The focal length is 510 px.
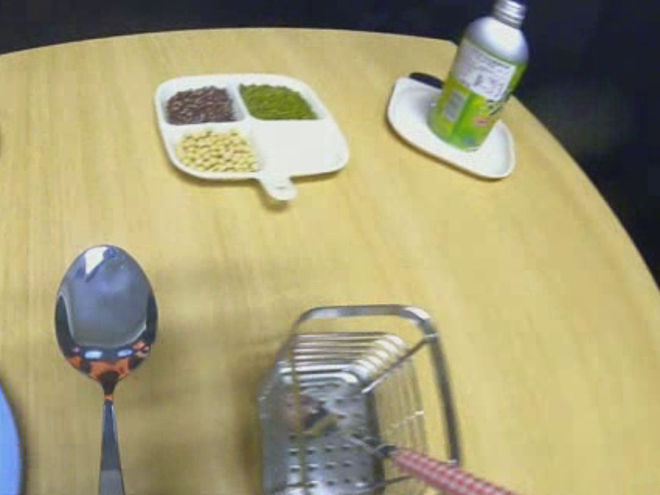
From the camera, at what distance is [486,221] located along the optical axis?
444mm

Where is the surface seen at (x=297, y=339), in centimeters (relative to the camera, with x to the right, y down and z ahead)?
(-1.5, 5.0, 24.1)

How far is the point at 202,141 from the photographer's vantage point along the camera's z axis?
41.0cm

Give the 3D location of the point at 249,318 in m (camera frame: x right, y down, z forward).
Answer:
(-0.052, 0.053, 0.323)

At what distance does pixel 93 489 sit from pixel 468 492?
199 millimetres

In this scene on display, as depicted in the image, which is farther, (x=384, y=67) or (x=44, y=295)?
(x=384, y=67)

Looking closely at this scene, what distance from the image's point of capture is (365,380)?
29.9 centimetres

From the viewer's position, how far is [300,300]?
342 millimetres

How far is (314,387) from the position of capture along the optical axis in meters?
0.295

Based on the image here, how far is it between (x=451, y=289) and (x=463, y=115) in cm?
19.9

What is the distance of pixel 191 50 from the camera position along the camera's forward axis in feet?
1.789

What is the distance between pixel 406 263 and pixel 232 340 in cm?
15.2

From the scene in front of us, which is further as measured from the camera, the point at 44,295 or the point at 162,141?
the point at 162,141

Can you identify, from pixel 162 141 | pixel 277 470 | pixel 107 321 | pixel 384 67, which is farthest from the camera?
pixel 384 67

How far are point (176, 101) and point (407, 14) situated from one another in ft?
1.537

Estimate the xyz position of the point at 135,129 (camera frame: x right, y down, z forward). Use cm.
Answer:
(-16.5, -12.7, 42.8)

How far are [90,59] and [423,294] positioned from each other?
455 millimetres

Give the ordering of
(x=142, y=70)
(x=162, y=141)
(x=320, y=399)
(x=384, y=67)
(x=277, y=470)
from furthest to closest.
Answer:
(x=384, y=67) → (x=142, y=70) → (x=162, y=141) → (x=320, y=399) → (x=277, y=470)

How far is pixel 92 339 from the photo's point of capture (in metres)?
0.157

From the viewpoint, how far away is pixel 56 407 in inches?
9.90

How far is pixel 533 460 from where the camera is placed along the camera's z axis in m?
0.311

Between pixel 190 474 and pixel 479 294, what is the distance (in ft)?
0.847

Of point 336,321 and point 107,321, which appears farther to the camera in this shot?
point 336,321
